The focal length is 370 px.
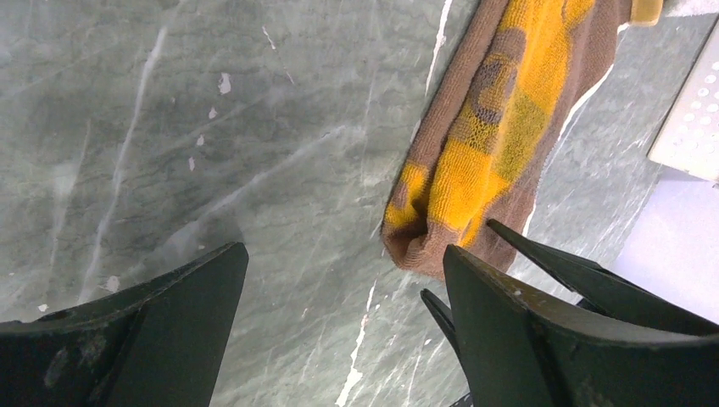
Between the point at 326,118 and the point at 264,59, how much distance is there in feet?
0.118

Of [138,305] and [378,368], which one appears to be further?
[378,368]

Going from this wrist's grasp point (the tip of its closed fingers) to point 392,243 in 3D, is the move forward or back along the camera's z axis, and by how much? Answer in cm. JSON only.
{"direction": "forward", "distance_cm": 5.7}

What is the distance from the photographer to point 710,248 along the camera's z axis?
1.923 ft

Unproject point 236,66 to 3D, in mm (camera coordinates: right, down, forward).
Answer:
(-42, -48, 126)

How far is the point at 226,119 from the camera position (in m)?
0.132

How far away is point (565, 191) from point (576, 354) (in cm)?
34.5

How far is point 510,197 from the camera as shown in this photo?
0.241 m

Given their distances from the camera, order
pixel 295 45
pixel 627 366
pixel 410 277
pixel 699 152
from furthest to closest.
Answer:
pixel 699 152 → pixel 410 277 → pixel 295 45 → pixel 627 366

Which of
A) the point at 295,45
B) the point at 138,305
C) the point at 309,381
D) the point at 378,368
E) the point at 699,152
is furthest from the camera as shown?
the point at 699,152

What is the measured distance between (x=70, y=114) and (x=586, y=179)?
16.57 inches

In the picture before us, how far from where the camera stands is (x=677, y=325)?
0.506ft

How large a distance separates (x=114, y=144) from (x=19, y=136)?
0.022 meters

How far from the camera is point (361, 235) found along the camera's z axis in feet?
0.664

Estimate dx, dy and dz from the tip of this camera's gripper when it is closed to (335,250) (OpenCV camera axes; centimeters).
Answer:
(-0.6, 0.6, 4.6)

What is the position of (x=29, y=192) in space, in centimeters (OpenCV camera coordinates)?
(-9.6, -0.4, 10.6)

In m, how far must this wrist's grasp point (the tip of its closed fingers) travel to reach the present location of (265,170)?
0.045

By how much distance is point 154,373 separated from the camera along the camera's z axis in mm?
83

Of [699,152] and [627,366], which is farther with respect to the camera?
[699,152]

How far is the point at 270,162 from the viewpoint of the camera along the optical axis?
150 millimetres

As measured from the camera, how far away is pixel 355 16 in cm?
14.5

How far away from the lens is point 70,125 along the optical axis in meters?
0.105

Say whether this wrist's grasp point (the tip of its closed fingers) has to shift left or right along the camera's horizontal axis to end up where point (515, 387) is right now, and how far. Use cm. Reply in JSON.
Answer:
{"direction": "right", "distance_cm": 4.1}

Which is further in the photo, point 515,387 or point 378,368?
point 378,368

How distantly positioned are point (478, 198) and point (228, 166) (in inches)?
4.89

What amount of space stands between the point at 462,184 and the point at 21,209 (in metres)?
0.171

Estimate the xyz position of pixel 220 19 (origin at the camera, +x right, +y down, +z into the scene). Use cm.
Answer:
(-4.4, -6.0, 11.7)
